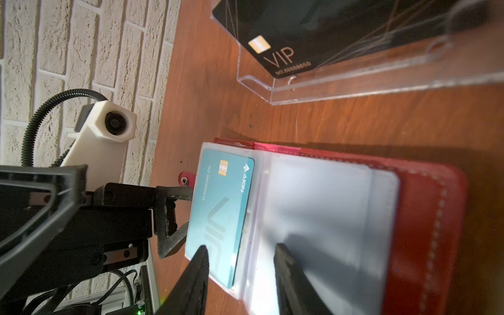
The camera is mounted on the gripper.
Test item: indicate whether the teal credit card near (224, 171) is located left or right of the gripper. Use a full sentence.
With the gripper as reference, the teal credit card near (224, 171) sits to the left.
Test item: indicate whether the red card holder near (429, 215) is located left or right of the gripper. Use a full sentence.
With the gripper as reference, the red card holder near (429, 215) sits to the right.
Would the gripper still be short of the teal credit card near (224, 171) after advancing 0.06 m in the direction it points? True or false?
false
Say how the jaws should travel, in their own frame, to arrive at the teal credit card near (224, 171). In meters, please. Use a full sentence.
Using the gripper's own axes, the move from the fingertips to the teal credit card near (224, 171) is 0.010 m to the left, 0.023 m up and 0.041 m forward.
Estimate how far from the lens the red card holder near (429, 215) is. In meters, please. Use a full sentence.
The z-distance from the camera to the red card holder near (429, 215) is 0.056 m.
